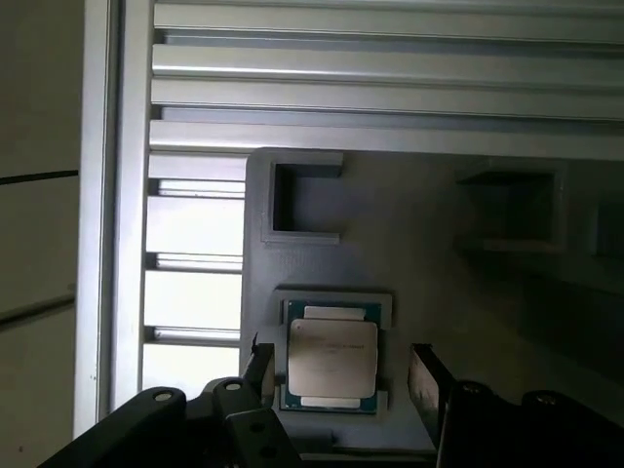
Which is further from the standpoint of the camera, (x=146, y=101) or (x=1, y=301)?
(x=1, y=301)

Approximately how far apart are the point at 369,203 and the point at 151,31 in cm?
14.7

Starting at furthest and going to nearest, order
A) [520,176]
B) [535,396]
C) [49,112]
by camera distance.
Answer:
[49,112] > [520,176] > [535,396]

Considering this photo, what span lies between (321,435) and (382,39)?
8.26 inches

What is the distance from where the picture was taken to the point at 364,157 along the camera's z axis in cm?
19.7

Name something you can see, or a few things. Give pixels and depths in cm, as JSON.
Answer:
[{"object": "cpu", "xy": [331, 355], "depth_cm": 18.3}]

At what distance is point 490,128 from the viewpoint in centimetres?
20.2

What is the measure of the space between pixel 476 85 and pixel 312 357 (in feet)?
0.535

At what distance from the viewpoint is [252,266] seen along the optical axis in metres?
0.197

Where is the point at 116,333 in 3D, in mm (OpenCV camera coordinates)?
(-107, 52, 208)

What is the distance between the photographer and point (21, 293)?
3.407ft

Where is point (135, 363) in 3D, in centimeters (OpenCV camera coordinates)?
(-9.6, 6.7, 20.7)

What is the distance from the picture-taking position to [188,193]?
0.206 meters

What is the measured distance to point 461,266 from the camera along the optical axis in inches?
7.74

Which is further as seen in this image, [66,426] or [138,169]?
[66,426]

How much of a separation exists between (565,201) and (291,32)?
0.508ft

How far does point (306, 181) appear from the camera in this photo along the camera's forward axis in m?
0.197

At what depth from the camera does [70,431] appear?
1044mm
